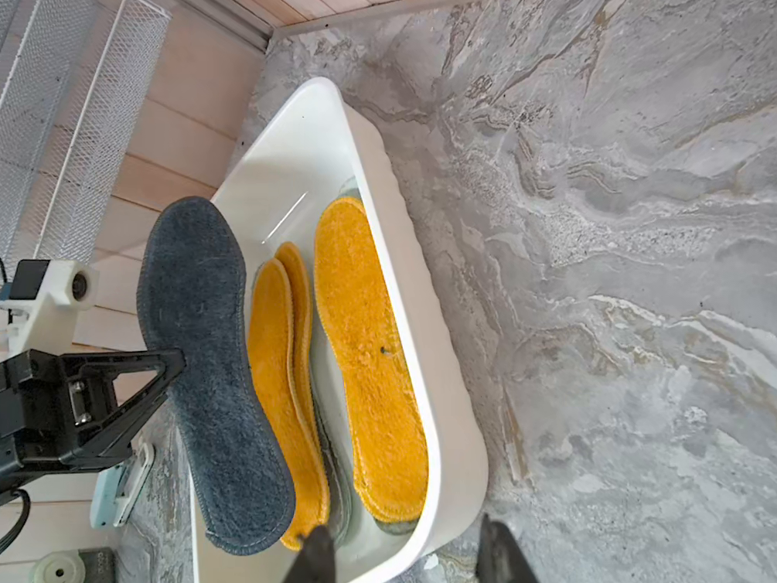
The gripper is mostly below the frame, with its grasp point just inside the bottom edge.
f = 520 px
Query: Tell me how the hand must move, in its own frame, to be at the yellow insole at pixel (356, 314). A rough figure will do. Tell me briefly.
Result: It's 0.04 m left, 0.11 m down and 0.26 m forward.
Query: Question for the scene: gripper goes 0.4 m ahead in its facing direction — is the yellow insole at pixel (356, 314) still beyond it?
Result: No
